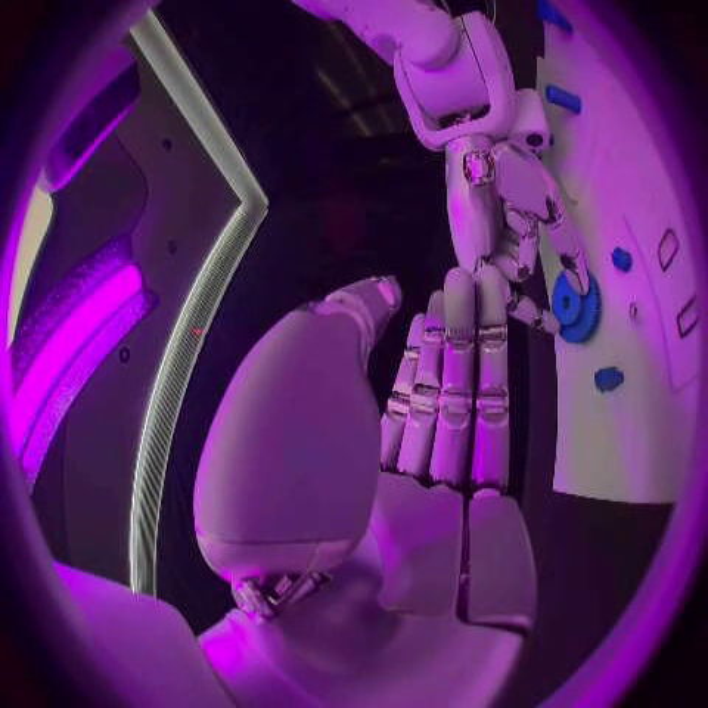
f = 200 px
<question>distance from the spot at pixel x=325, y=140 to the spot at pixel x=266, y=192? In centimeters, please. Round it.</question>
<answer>In the real scene, the spot at pixel x=325, y=140 and the spot at pixel x=266, y=192 are separated by 78 centimeters, point to point.</answer>
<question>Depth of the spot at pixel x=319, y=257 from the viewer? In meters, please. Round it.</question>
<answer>From the viewpoint of this photo, the spot at pixel x=319, y=257 is 0.97 meters away.</answer>
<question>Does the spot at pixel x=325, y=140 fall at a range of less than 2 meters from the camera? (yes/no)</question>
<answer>Yes</answer>
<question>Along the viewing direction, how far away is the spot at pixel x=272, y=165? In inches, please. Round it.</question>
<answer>The spot at pixel x=272, y=165 sits 55 inches from the camera.</answer>
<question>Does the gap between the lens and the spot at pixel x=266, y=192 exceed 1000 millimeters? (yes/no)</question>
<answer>Yes</answer>
